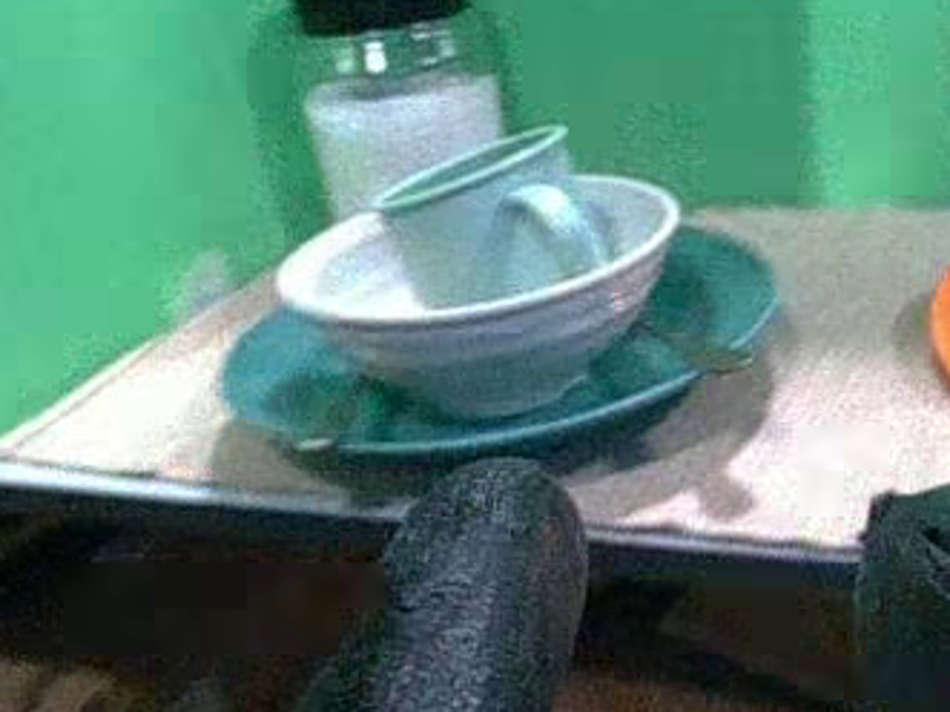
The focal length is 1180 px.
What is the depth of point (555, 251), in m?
0.41
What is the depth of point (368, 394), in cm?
46.6
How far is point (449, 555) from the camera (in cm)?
7.9
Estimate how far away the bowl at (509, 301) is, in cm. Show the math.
Physical size ≈ 12.1 cm
Edges: (325, 333), (656, 277)
Apparent size = sqrt((656 - 325)^2 + (333 - 277)^2) = 336 px
Distance from the camera = focal length * physical size / apparent size = 1180 * 12.1 / 336 = 42.5 cm
